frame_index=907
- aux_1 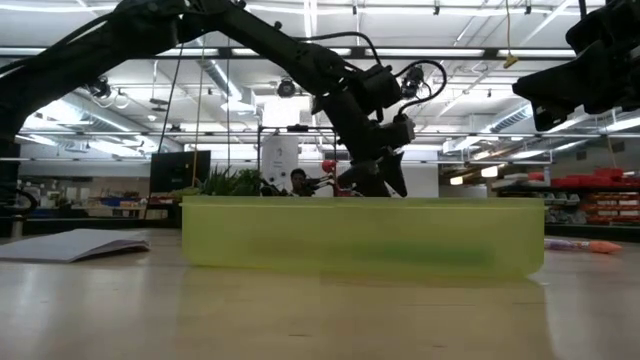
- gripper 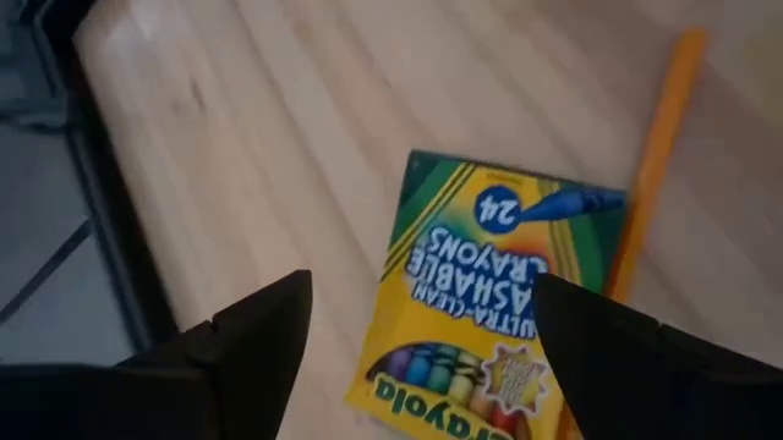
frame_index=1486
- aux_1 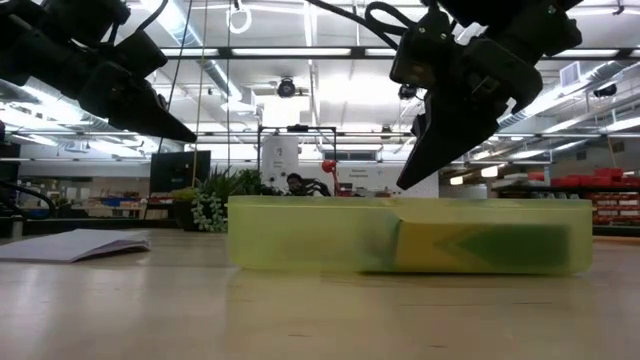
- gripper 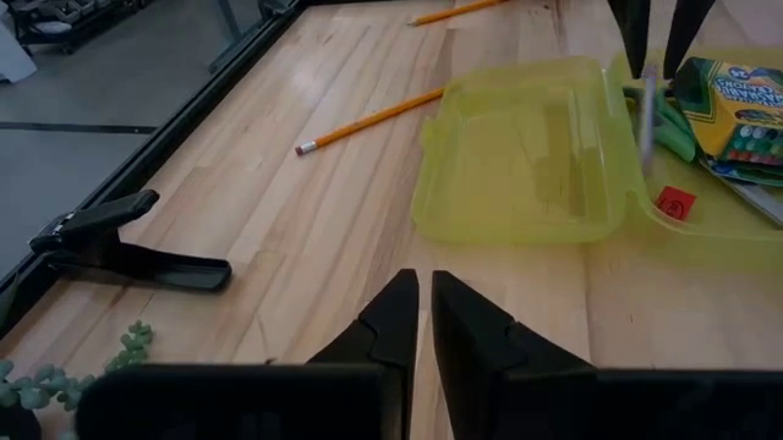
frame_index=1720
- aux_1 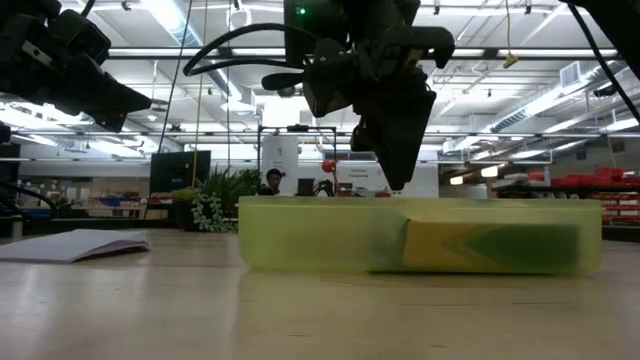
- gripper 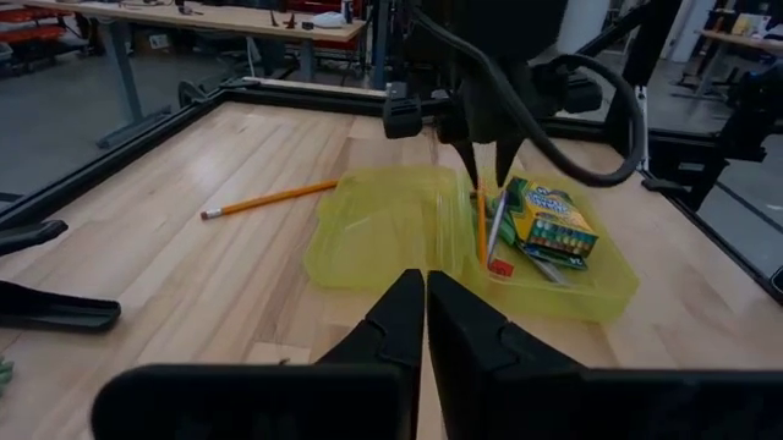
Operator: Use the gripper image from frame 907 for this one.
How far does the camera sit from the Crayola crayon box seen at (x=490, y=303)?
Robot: I'd say 0.118 metres.
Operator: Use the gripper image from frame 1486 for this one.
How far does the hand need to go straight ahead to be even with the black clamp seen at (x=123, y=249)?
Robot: It's 0.173 metres.
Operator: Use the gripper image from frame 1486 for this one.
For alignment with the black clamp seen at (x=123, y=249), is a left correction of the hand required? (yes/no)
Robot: yes
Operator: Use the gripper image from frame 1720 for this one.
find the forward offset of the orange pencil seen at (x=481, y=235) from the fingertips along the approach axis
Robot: I'd say 0.283 metres.
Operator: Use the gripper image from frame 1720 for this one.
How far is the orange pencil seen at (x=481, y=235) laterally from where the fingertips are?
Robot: Around 0.078 metres right.
